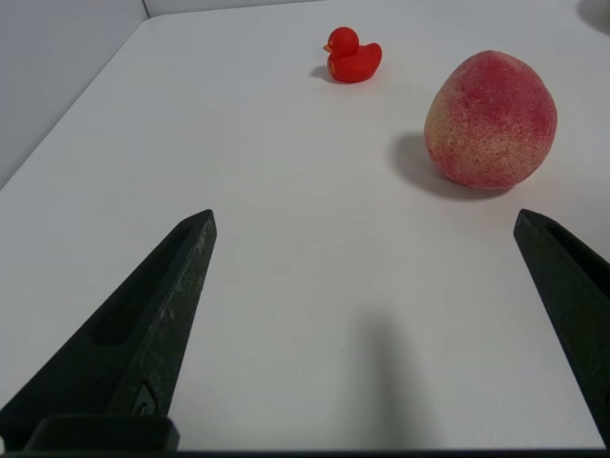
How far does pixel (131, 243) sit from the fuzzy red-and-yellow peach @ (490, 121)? 223 mm
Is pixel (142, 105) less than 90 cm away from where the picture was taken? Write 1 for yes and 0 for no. 1
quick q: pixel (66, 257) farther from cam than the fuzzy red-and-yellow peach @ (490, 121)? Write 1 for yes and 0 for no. 1
